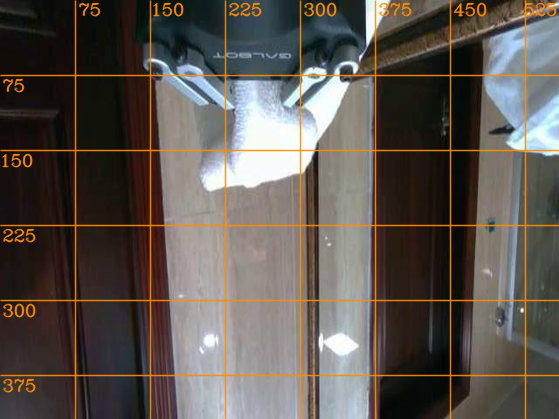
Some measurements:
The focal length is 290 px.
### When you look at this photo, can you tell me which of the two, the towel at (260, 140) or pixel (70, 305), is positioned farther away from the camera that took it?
Pixel (70, 305).

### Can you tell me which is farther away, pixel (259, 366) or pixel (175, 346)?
Pixel (259, 366).

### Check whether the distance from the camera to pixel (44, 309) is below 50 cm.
No.

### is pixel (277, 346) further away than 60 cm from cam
Yes.

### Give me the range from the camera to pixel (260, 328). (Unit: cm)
~84.5 cm.

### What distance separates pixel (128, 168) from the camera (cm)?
~61.9 cm.

